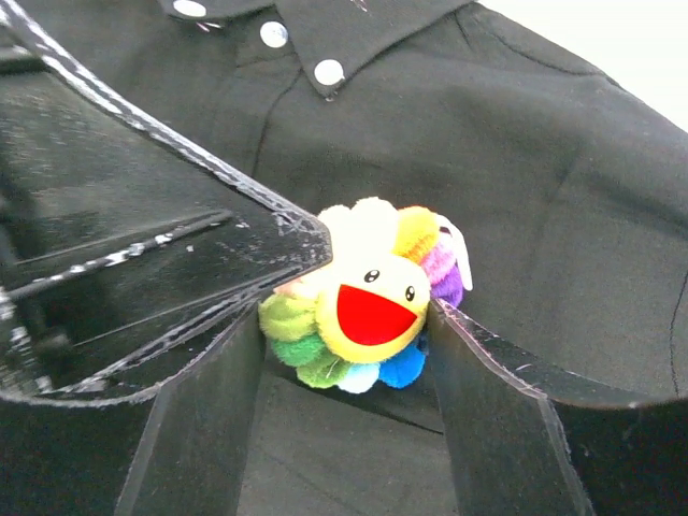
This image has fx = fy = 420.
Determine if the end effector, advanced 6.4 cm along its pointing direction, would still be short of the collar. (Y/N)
Y
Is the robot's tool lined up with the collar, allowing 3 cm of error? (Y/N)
N
